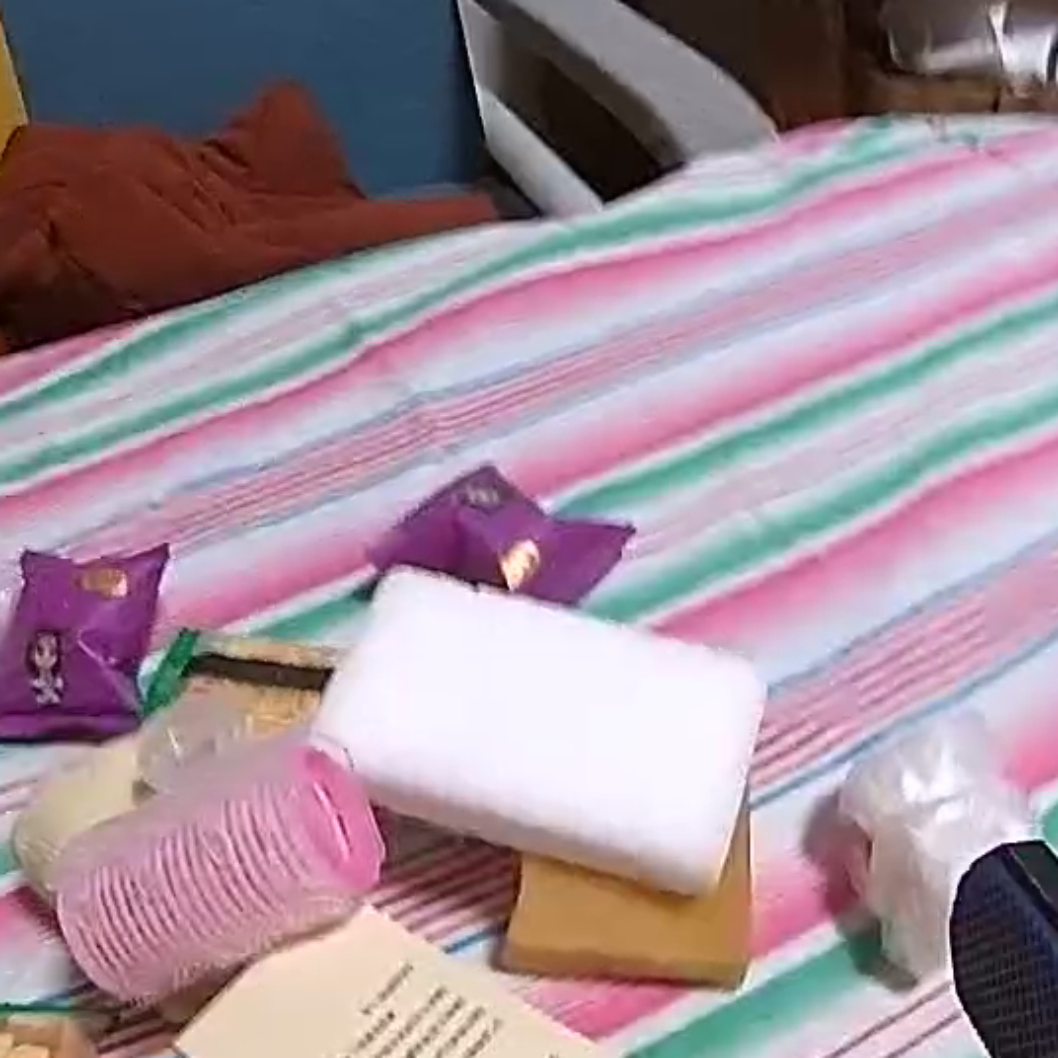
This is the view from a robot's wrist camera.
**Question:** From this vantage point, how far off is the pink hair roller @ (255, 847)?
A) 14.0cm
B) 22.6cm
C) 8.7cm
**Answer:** B

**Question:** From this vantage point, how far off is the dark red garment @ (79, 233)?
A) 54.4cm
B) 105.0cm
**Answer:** A

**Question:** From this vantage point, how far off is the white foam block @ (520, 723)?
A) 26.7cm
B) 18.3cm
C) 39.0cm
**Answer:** A

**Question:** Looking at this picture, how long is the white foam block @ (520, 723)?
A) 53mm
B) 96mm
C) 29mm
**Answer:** B

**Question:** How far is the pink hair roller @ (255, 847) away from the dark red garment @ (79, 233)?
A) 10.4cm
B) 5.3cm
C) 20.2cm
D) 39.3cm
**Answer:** D

